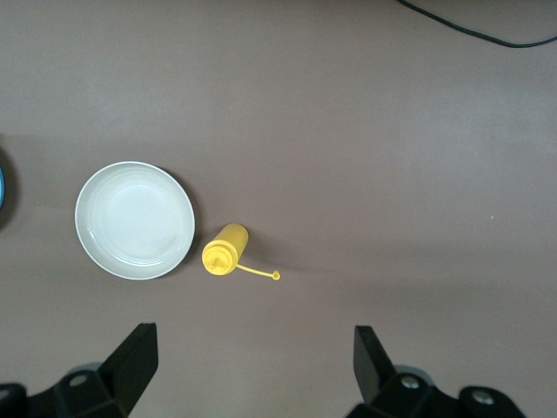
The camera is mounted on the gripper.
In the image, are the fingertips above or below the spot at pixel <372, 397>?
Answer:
above
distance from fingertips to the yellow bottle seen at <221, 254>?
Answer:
~0.27 m
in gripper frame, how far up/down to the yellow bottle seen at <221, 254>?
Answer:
down 0.03 m
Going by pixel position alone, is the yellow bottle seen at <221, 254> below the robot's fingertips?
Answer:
no
